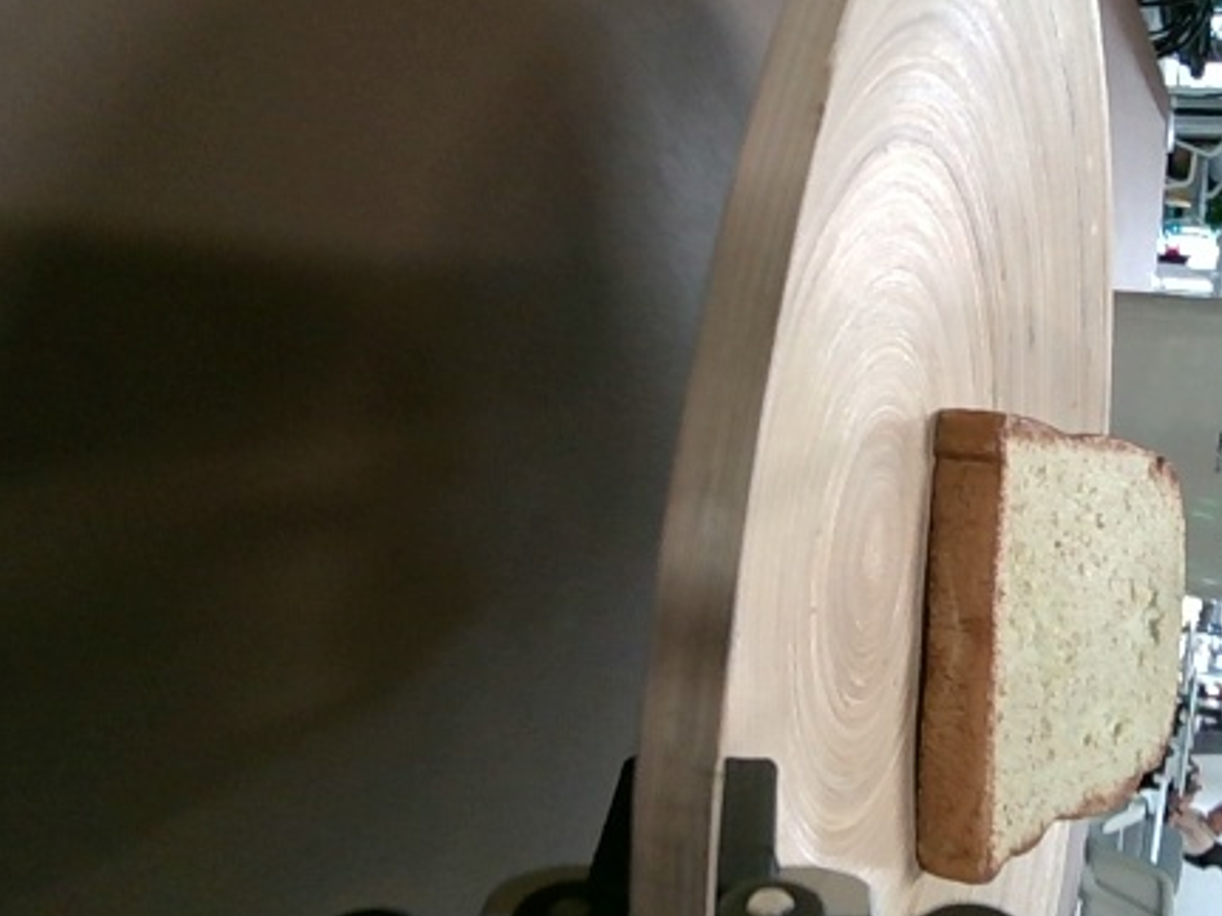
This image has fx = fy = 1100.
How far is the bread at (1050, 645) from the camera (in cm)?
27.0
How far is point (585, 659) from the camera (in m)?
0.253
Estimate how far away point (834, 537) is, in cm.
19.5
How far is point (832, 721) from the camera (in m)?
0.198
